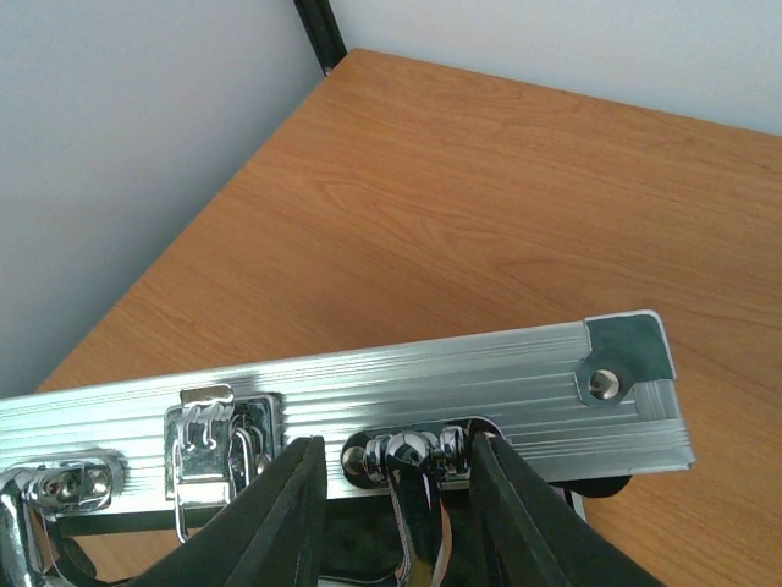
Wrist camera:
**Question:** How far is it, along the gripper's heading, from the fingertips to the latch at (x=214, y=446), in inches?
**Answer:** 0.3

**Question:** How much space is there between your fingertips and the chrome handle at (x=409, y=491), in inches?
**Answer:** 1.1

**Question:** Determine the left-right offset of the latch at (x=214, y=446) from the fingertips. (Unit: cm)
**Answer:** left 4.1

